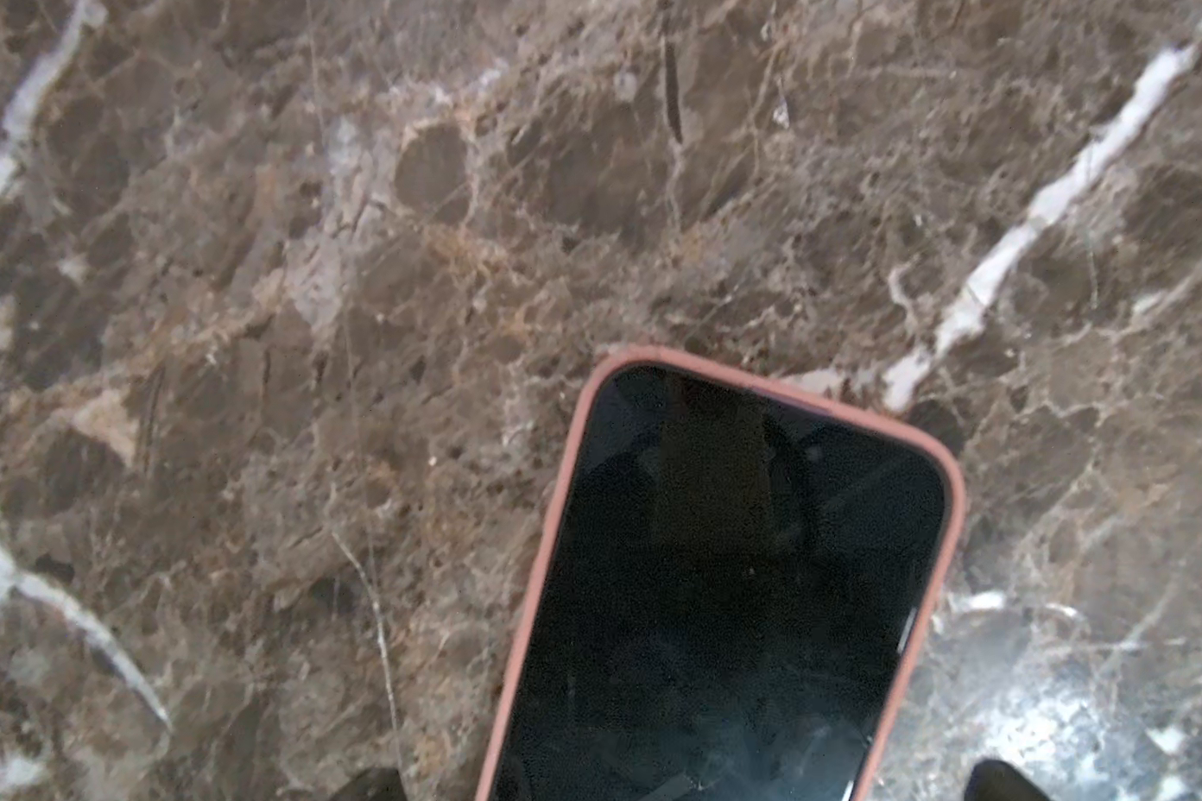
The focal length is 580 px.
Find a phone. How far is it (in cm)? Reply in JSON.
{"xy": [753, 525], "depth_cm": 11.1}
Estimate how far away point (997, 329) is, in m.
0.11
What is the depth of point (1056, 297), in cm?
11.3
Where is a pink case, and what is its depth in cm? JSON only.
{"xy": [632, 352], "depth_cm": 10.6}
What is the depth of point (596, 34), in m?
0.11
